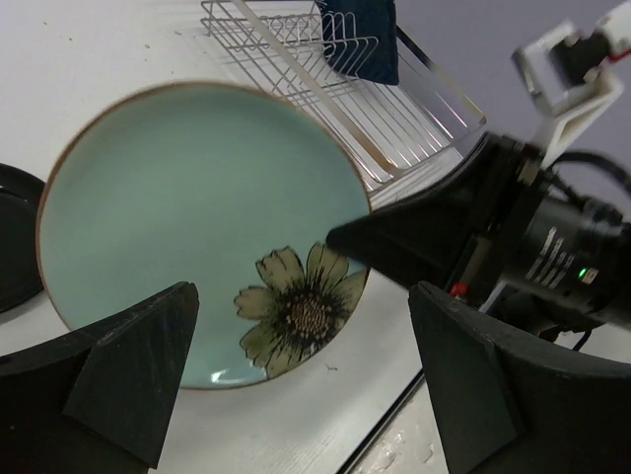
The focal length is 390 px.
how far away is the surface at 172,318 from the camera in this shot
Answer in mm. Roughly 125 millimeters
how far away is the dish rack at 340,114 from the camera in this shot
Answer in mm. Roughly 477 millimeters
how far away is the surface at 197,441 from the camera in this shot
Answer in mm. Roughly 315 millimeters
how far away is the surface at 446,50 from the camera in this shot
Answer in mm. Roughly 772 millimeters
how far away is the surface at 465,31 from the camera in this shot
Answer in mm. Roughly 736 millimeters
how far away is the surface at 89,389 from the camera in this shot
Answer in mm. Roughly 80 millimeters
